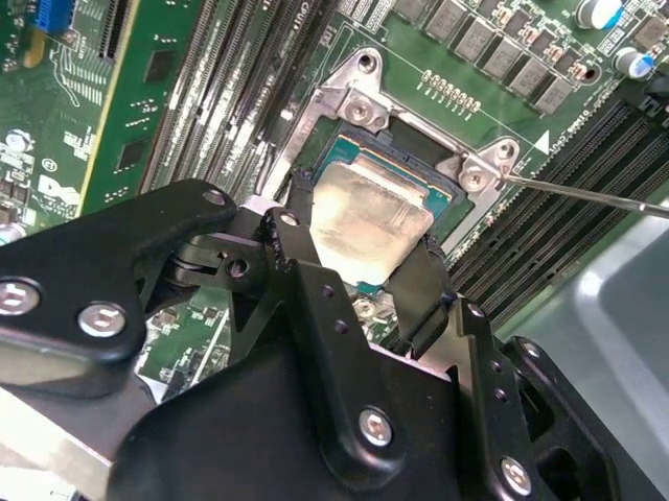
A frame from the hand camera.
Find the distance between the cpu at (371, 214) and the camera.
(A) 23.2 centimetres
(B) 38.1 centimetres
(C) 8.6 centimetres
(D) 14.2 centimetres
D
the surface at (584, 254) further from lens than the surface at (207, 260)
(A) Yes
(B) No
A
Please tell me the depth of the surface at (480, 48) as seen from the camera.
(A) 7.5 centimetres
(B) 19.1 centimetres
(C) 12.0 centimetres
(D) 4.7 centimetres
C
What's the depth to the surface at (234, 91)?
(A) 20.9 centimetres
(B) 13.2 centimetres
(C) 8.3 centimetres
(D) 5.3 centimetres
B
Depth reading at the surface at (505, 339)?
(A) 19.0 centimetres
(B) 140.0 centimetres
(C) 36.9 centimetres
(D) 71.9 centimetres
A
Tell me the distance from the viewpoint to the surface at (661, 271).
(A) 14.6 centimetres
(B) 24.9 centimetres
A
In three-dimensional space, how far apart are the surface at (318, 123) and the cpu at (371, 214)?
(A) 10.8 centimetres
(B) 6.2 centimetres
(C) 3.5 centimetres
C
